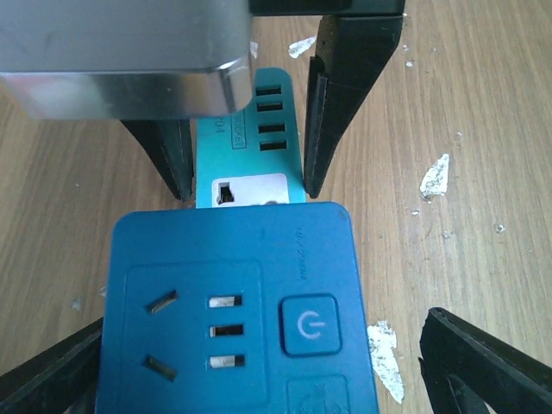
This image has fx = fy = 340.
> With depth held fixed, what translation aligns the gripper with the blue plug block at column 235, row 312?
Correction is 9 millimeters left and 20 millimeters up.
